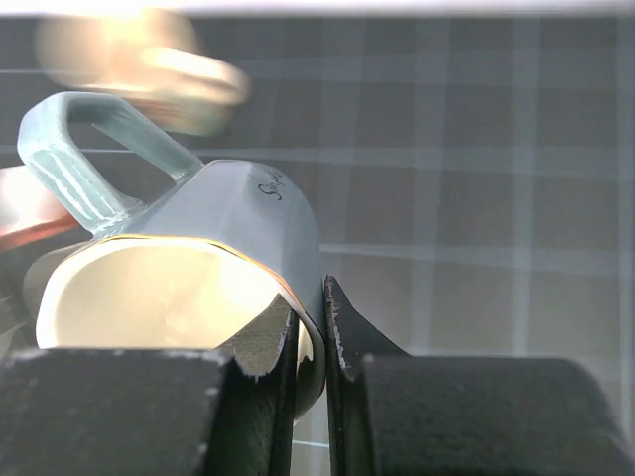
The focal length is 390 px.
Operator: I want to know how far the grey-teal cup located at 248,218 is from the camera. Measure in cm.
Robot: 12.3 centimeters, roughly.
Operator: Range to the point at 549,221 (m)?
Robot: Approximately 0.420 meters.
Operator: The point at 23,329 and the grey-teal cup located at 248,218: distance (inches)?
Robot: Just about 19.6 inches.
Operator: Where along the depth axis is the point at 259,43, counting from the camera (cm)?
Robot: It's about 48.1 centimeters away.
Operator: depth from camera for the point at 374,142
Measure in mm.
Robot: About 452 millimeters from the camera.
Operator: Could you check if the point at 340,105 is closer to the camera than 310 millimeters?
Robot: no
